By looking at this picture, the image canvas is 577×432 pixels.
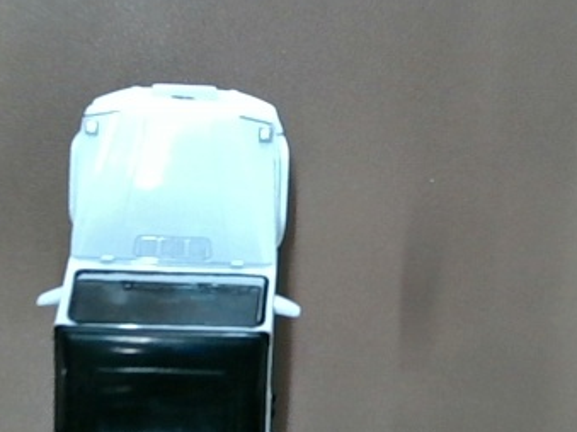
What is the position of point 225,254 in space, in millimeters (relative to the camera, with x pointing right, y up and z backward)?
(-14, -9, -147)

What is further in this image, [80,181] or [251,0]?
[251,0]

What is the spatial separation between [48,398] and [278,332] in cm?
6.6

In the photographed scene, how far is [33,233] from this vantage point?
0.175 meters

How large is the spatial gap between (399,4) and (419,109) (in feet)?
0.094

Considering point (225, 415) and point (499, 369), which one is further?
point (499, 369)

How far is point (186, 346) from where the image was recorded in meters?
0.131

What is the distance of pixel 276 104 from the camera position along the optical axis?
17.7 centimetres

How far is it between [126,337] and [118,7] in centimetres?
9.0

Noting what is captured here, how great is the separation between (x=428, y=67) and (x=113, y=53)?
84 mm

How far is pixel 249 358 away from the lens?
5.21 inches

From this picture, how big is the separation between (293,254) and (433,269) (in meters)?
0.039

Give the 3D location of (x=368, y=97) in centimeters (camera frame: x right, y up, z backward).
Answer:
(2.1, 3.2, -17.9)

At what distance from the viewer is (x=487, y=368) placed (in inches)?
7.44

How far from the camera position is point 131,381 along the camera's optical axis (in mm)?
130

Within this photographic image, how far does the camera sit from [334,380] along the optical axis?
186 millimetres

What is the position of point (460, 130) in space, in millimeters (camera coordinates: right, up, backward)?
(46, 23, -182)

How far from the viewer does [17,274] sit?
0.176 metres

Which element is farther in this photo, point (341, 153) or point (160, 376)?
point (341, 153)

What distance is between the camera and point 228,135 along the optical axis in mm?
149

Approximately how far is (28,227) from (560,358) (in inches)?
6.00
